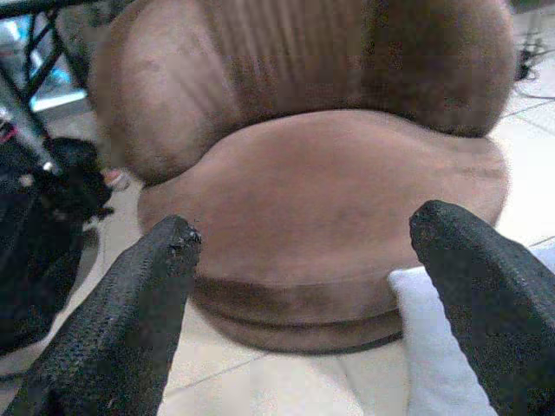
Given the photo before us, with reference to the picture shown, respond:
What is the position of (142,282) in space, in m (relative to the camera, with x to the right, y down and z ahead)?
(-0.027, 0.015, 0.069)

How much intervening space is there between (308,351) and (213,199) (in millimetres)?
439

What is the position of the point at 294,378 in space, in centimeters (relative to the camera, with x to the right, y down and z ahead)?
(3.3, 38.7, 80.3)

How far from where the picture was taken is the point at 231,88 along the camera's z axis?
865 mm

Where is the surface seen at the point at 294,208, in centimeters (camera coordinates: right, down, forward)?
(2.6, 0.1, 62.6)

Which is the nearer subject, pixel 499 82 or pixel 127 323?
pixel 127 323

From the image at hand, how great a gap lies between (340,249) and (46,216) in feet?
3.10

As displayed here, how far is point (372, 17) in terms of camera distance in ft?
2.65

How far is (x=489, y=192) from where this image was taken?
25.47 inches

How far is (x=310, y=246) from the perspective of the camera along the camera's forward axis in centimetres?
58.4

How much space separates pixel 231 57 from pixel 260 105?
13.4 cm

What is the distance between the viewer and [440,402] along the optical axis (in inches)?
23.12

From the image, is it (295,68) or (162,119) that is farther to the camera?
(295,68)

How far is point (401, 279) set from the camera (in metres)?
0.56

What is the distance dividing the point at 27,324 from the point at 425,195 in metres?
1.03

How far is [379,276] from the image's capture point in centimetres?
57.6

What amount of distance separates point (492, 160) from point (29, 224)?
3.862 ft

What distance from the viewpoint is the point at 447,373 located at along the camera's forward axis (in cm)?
55.9

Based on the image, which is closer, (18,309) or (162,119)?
(162,119)

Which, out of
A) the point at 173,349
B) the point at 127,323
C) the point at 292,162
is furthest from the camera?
the point at 292,162

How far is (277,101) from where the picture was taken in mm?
907

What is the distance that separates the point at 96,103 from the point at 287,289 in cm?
51.1

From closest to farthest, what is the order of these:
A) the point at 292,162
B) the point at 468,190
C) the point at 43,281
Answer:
the point at 468,190
the point at 292,162
the point at 43,281
